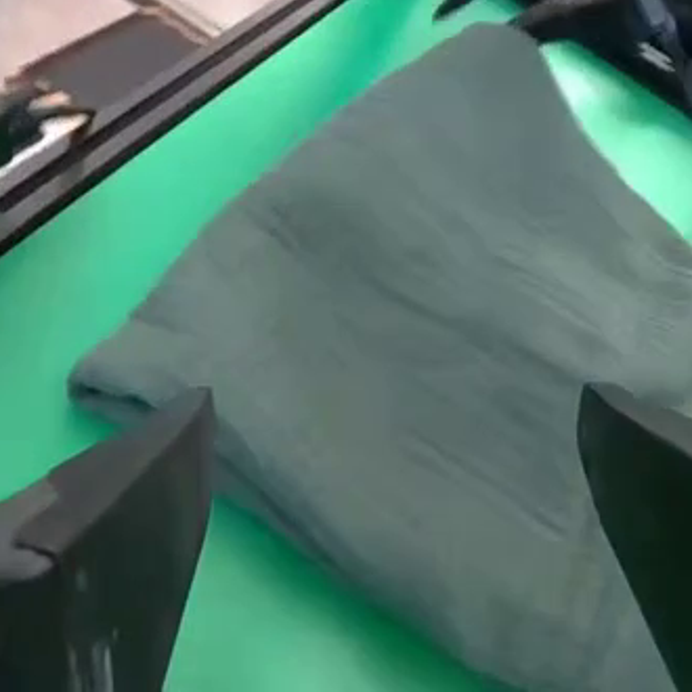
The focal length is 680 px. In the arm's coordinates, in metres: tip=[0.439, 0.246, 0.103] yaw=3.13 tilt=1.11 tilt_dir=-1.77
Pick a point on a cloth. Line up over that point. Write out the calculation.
Cloth: at (441, 275)
Spot straight below the gripper: (237, 610)
Error right in the picture ≈ 0.051 m
Error up in the picture ≈ 0.102 m
Picture right, in the arm's axes = (cos(yaw), sin(yaw)) = (cos(3.13), sin(3.13)) = (-1.000, 0.012)
Picture up, in the arm's axes = (-sin(yaw), cos(yaw)) = (-0.012, -1.000)
Move = error right × picture right + error up × picture up = 0.051 × (-1.000, 0.012) + 0.102 × (-0.012, -1.000) = (-0.052, -0.101) m
Target = tip + move = (0.439, 0.246) + (-0.052, -0.101) = (0.387, 0.145) m
Length of the move = √((-0.052)² + (-0.101)²) = 0.114 m
Lined up already (within 0.02 m)? 0.114 ≥ 0.02, so no
